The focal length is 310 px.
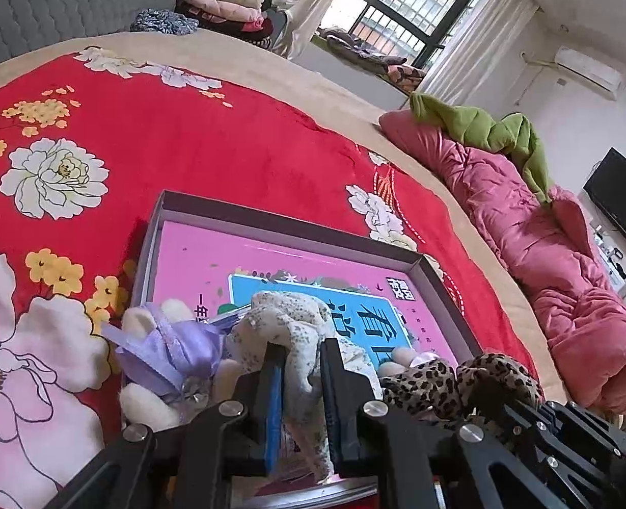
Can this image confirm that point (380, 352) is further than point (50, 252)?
Yes

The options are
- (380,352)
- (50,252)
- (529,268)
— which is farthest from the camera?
(529,268)

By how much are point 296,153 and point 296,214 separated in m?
0.154

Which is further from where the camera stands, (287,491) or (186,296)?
(186,296)

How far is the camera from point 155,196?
245 mm

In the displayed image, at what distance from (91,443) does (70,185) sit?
19.6 cm

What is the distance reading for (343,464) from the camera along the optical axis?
6.1 centimetres

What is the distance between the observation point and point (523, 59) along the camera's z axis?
2.364 meters

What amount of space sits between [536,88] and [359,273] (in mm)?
3675

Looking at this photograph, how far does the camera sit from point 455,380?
16.6 centimetres

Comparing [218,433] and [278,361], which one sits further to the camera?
[278,361]

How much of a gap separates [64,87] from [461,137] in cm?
110.4

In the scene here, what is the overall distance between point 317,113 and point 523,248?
677mm

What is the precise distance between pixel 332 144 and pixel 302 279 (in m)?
0.365

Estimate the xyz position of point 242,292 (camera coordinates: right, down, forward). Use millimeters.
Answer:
(-52, 28, 227)

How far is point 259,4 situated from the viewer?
131.1 cm

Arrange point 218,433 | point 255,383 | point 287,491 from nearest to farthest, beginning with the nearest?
1. point 218,433
2. point 255,383
3. point 287,491

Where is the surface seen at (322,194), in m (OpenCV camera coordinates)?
(0.013, -0.079, 0.410)

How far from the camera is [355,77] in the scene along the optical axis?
99.45 inches

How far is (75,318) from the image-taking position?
134mm

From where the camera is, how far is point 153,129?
31.2cm

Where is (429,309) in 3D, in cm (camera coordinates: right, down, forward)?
(13.3, 6.2, 33.7)

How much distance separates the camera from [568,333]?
49.5cm
